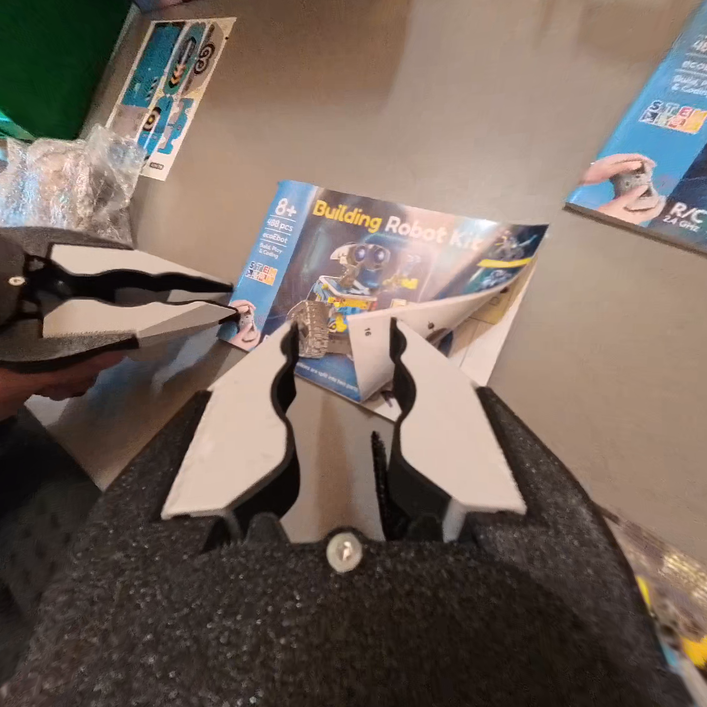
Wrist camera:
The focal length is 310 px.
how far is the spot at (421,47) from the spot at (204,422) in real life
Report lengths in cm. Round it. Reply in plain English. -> As the crow flies, the spot at (204,422) to the spot at (421,47) is 28 centimetres.
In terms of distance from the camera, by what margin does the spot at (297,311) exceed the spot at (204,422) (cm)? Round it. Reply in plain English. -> The distance from the camera to the spot at (297,311) exceeds that to the spot at (204,422) by 14 centimetres.
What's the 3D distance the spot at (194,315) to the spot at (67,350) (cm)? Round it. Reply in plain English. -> Measured point to point, the spot at (194,315) and the spot at (67,350) are 7 centimetres apart.
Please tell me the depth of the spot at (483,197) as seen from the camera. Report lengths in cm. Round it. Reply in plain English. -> The distance from the camera to the spot at (483,197) is 19 centimetres.
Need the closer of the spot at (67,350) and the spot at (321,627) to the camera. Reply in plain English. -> Measured from the camera, the closer of the spot at (67,350) and the spot at (321,627) is the spot at (321,627).
